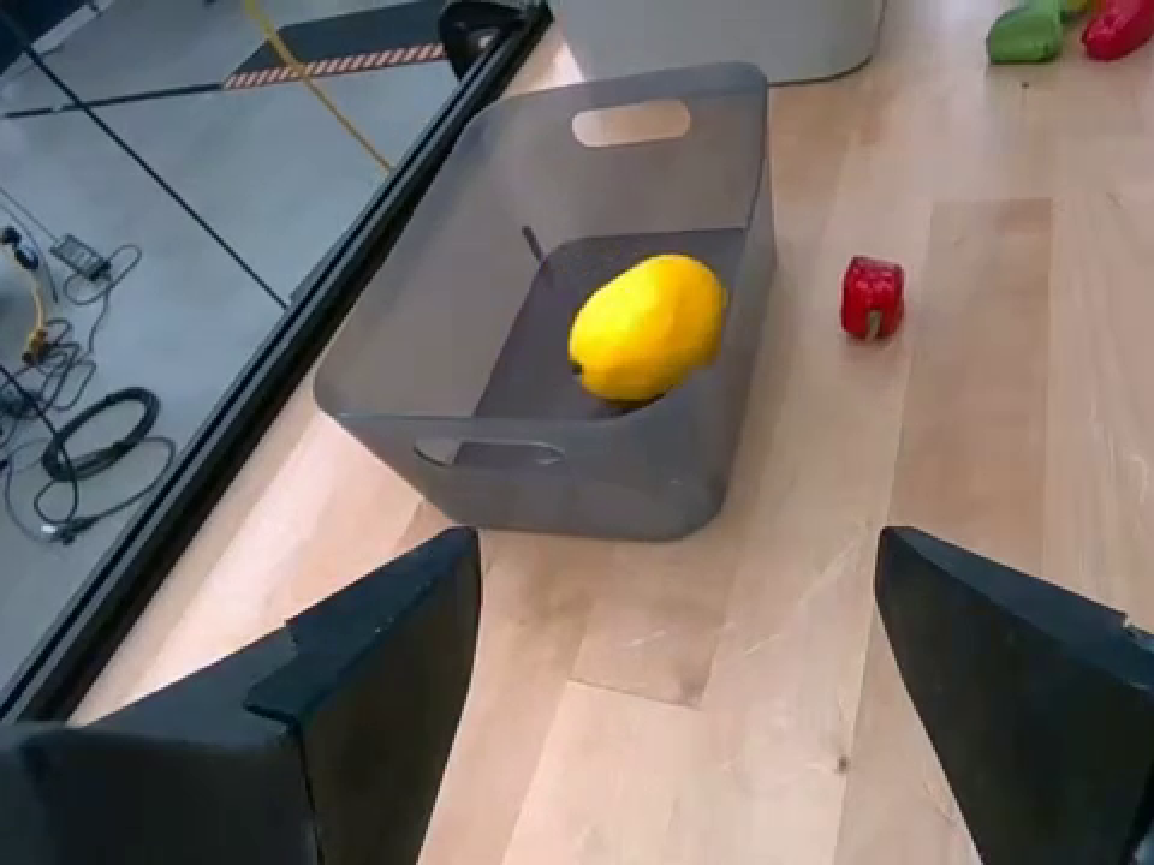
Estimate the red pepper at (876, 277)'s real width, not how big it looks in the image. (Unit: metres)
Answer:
Around 0.023 metres
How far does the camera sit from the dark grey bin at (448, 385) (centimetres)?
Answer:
Around 34.2 centimetres
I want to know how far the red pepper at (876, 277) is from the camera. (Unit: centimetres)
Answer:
Around 30.4 centimetres
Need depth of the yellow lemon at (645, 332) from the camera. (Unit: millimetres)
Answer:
Around 285 millimetres
